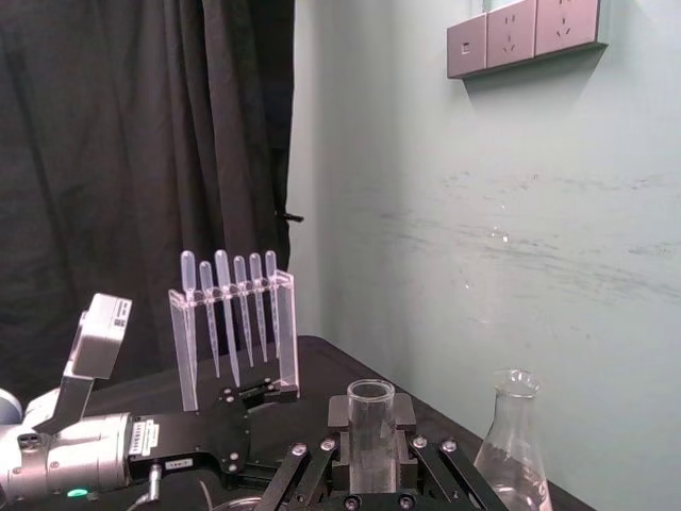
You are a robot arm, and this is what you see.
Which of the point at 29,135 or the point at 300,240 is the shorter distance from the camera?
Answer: the point at 29,135
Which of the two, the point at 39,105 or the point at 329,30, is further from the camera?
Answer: the point at 329,30
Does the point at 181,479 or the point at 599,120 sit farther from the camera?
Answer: the point at 599,120
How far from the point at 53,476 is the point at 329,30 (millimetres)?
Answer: 1146 mm
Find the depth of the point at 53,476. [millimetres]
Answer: 305 mm
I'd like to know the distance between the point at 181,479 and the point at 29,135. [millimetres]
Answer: 904 mm
